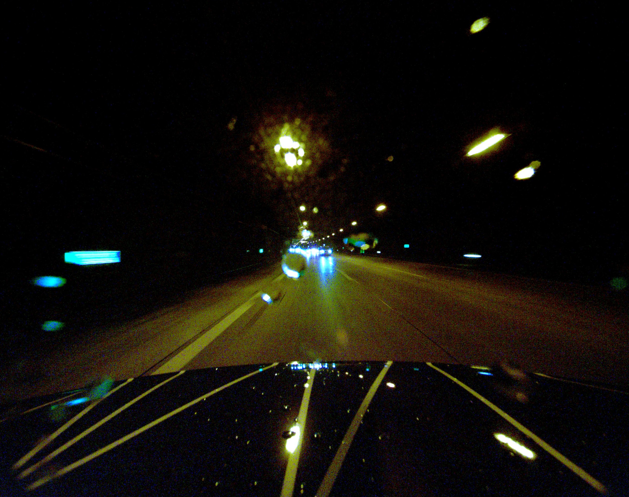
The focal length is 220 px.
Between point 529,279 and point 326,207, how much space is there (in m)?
13.3

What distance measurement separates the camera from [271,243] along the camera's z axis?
29.9 meters

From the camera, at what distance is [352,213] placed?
21686 millimetres

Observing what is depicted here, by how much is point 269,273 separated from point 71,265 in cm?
1061

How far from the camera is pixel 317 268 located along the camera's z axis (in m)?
18.2

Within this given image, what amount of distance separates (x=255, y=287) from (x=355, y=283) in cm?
448

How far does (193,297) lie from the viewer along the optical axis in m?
8.14

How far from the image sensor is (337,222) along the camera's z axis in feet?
96.8

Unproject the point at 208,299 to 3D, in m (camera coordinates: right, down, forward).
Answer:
(-3.80, 1.71, 7.79)

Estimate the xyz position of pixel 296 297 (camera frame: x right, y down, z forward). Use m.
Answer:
(-0.67, 1.61, 7.59)

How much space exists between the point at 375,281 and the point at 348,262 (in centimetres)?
1264

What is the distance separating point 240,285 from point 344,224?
75.6 ft

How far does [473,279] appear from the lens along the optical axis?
1002cm

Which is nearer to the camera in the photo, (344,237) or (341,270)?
(341,270)

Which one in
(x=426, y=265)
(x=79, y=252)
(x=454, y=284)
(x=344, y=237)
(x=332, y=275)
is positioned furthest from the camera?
(x=344, y=237)

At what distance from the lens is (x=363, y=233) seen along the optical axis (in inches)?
1700

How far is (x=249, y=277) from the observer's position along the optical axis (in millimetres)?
13592

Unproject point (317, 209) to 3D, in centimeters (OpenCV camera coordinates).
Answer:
(11, -365, 1966)

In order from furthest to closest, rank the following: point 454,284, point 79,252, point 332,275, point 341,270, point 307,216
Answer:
point 307,216 > point 341,270 > point 332,275 > point 454,284 > point 79,252

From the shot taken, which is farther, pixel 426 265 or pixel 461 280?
pixel 426 265

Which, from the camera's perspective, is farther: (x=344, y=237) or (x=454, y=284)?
(x=344, y=237)

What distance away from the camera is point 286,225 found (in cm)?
3363

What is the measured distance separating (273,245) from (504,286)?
26682 millimetres
